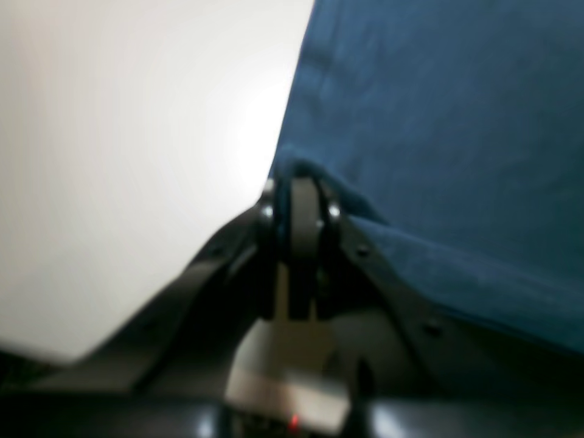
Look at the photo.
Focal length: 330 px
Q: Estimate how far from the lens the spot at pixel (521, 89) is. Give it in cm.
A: About 17.6 centimetres.
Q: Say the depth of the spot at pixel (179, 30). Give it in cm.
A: About 22.2 centimetres.
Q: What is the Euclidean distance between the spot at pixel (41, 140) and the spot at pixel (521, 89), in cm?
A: About 27.1 centimetres.
